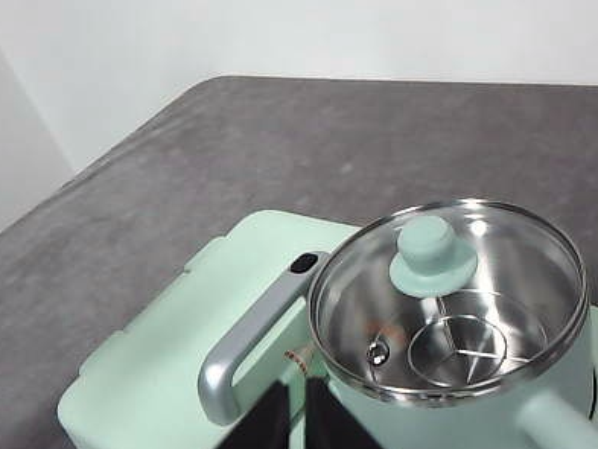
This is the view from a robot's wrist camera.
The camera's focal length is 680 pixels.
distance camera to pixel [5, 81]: 60in
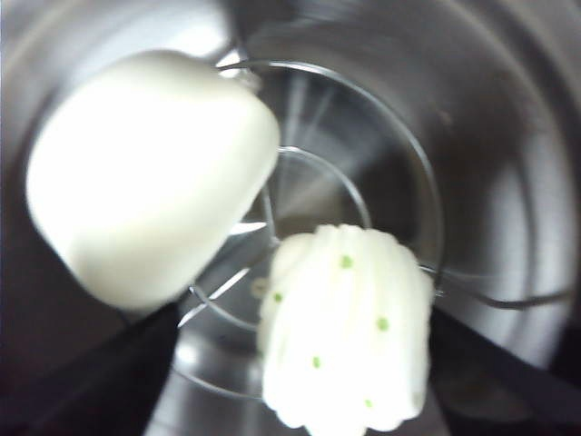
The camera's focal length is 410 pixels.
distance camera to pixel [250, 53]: 5in
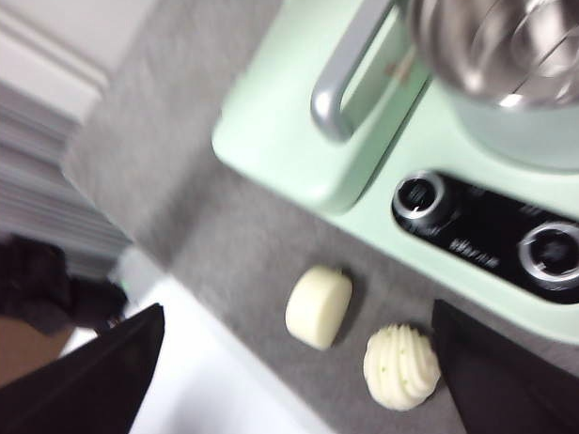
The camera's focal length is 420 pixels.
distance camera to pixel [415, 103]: 13in
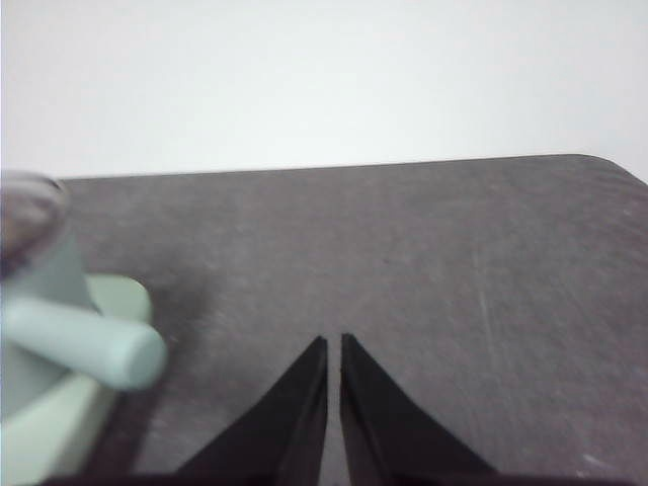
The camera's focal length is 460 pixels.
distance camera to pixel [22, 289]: 9in
